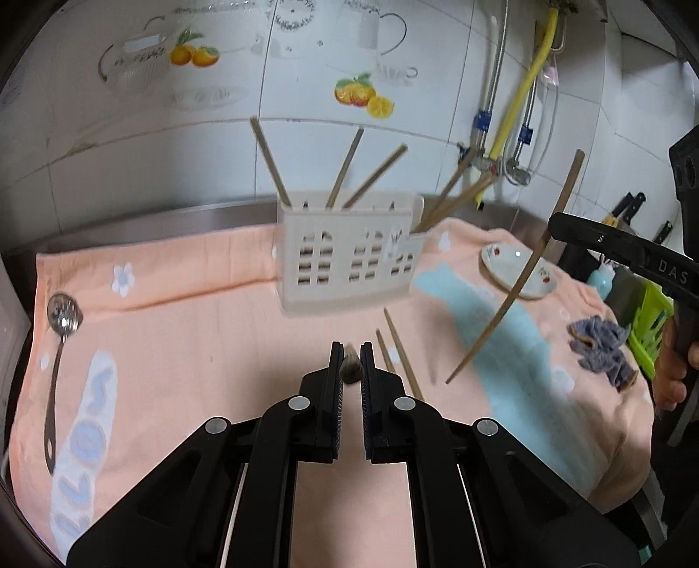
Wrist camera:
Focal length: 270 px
As far as I can tell, the spot at pixel x=513, y=379 is 29.0cm from the camera.
The distance of the spot at pixel x=362, y=289 from the spot at pixel x=306, y=339 is about 9.8cm.
The spot at pixel x=224, y=314 has a depth from the camera of 31.4cm.
Of the two, the spot at pixel x=510, y=343 and the spot at pixel x=311, y=263, the one nearest the camera is the spot at pixel x=311, y=263.
The direct distance between the spot at pixel x=513, y=379 and the spot at pixel x=311, y=263 works out to 29.6cm.
The distance between the lens and the spot at pixel x=141, y=159 is 23.9cm.
